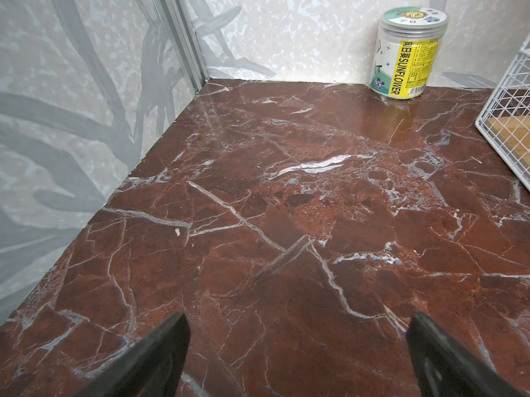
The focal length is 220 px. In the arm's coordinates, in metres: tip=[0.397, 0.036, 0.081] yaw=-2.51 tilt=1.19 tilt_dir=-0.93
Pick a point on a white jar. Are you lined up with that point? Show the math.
White jar: at (412, 28)
Going straight down, the gripper lands at: (302, 353)
Error right in the image ≈ 0.142 m
Error up in the image ≈ 0.295 m
Image right, in the arm's axes = (cos(yaw), sin(yaw)) = (cos(-2.51), sin(-2.51)) = (-0.807, -0.590)
Image up, in the arm's axes = (-sin(yaw), cos(yaw)) = (0.590, -0.807)
Move = error right · image right + error up · image up = 0.142 · (-0.807, -0.590) + 0.295 · (0.590, -0.807) = (0.059, -0.322) m
Goal = tip + move = (0.397, 0.036) + (0.059, -0.322) = (0.456, -0.286) m
Length of the move = √(0.059² + (-0.322)²) = 0.327 m
Lined up (within 0.02 m)? 0.327 ≥ 0.02, so no
